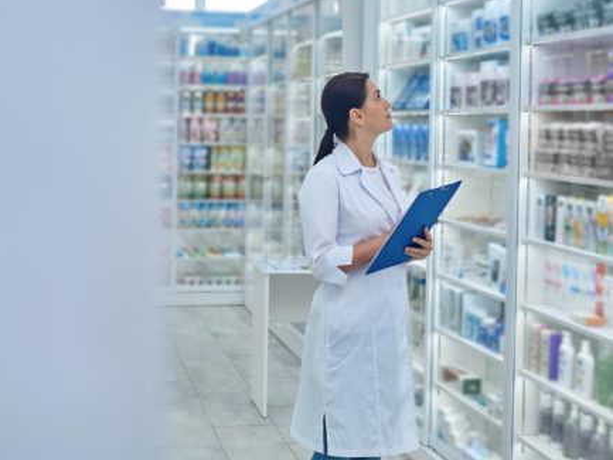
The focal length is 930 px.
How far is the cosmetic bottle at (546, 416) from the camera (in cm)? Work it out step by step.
Opposite edges: (546, 392), (544, 435)
Actual span ≈ 19.2 cm
Apparent span = √((546 - 544)² + (435 - 392)²) = 43 px
Depth = focal length · actual span / apparent span = 930 · 19.2 / 43 = 415.3 cm
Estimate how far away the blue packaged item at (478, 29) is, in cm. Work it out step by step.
Opposite edges: (476, 9), (476, 49)
Actual span ≈ 20.2 cm
Apparent span = 49 - 9 = 40 px
Depth = focal length · actual span / apparent span = 930 · 20.2 / 40 = 469.6 cm
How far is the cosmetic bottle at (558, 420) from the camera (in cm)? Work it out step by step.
Opposite edges: (559, 398), (557, 442)
Actual span ≈ 18.6 cm
Apparent span = √((559 - 557)² + (442 - 398)²) = 44 px
Depth = focal length · actual span / apparent span = 930 · 18.6 / 44 = 393.1 cm
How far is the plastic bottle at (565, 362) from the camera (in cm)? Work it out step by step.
Opposite edges: (568, 332), (564, 387)
Actual span ≈ 23.2 cm
Apparent span = √((568 - 564)² + (387 - 332)²) = 55 px
Depth = focal length · actual span / apparent span = 930 · 23.2 / 55 = 392.3 cm
